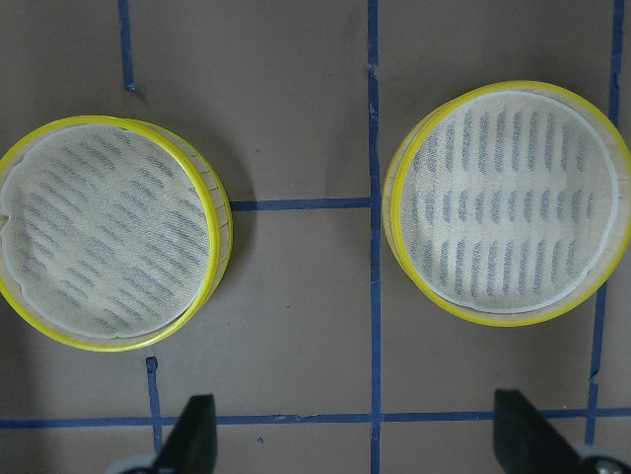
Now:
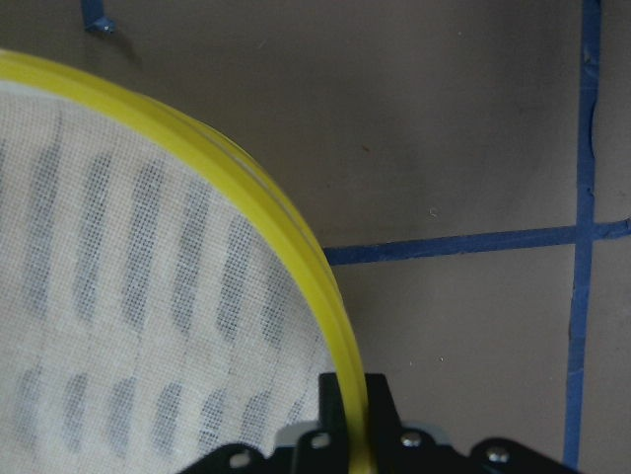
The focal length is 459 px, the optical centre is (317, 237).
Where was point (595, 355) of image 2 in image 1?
[386, 272]
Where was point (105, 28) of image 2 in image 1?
[133, 88]
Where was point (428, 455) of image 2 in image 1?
on the gripper
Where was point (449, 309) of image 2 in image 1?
[302, 239]
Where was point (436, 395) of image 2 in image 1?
[296, 288]
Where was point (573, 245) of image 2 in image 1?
[369, 208]
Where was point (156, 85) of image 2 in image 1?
[155, 115]
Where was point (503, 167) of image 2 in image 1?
[329, 164]
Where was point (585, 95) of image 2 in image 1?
[371, 128]
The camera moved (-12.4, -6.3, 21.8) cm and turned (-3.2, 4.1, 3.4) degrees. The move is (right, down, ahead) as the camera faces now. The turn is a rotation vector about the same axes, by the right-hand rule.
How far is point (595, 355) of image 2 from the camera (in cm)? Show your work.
Same point in image 1: (386, 272)
Lens distortion: small
Corrected for the turn = (386, 272) rotated by (3.2, -4.1, -3.4) degrees = (354, 243)
Disparity in x = 354 − 595 = -241 px
Pixels from centre = 354 − 317 = 37 px
Depth = (focal length × move right − pixels from centre × move ahead) ÷ disparity = (459 × (-12.4) − 37 × 21.8) ÷ (-241) = (-5691.6 − 806.6) ÷ (-241) = -6498.2 ÷ (-241) = 27.0 cm
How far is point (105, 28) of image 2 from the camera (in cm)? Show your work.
Same point in image 1: (133, 88)
Lens distortion: small
Corrected for the turn = (133, 88) rotated by (3.2, -4.1, -3.4) degrees = (80, 66)
Disparity in y = 66 − 28 = 38 px
Pixels from centre = 66 − 237 = -171 px
Depth = (focal length × move down − pixels from centre × move ahead) ÷ disparity = (459 × (-6.3) − (-171) × 21.8) ÷ 38 = (-2891.7 − (-3727.8)) ÷ 38 = 836.1 ÷ 38 = 22.0 cm
